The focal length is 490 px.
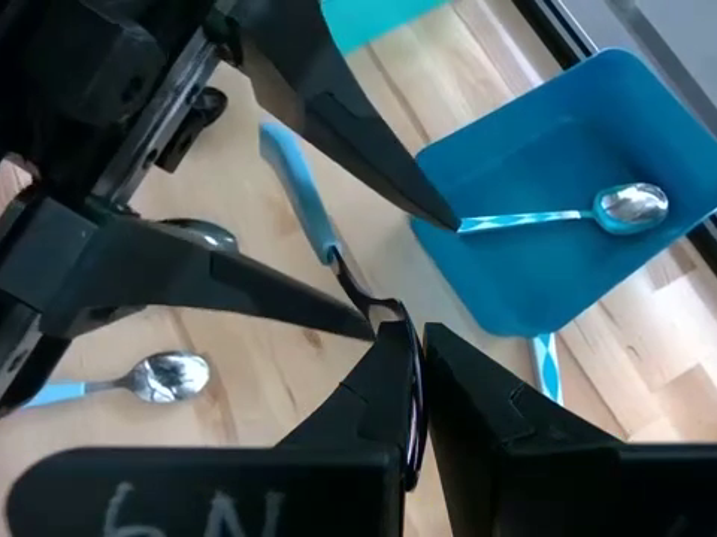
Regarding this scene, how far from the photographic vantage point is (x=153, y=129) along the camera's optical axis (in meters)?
0.12

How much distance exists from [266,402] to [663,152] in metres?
0.31

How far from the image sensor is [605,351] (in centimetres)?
31.6

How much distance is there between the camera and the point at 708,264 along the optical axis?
0.34m

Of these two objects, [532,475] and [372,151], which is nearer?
[532,475]

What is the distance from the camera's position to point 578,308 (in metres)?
0.26

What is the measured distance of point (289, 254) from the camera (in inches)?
12.81

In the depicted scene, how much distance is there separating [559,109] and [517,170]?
54 mm

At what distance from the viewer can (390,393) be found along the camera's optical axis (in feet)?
0.24

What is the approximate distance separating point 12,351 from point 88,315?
0.03 metres

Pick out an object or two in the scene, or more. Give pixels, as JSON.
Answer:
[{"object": "spoon", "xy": [296, 170]}]

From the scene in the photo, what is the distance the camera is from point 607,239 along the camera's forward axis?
0.34 metres

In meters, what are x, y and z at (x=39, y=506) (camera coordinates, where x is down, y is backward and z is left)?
(0.017, -0.035, 0.023)

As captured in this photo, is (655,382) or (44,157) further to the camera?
(655,382)

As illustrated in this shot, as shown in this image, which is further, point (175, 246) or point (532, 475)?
point (175, 246)

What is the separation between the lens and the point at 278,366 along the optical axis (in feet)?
0.99

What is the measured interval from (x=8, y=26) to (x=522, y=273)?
0.30 m

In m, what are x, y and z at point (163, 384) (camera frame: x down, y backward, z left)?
(0.068, -0.290, 0.114)
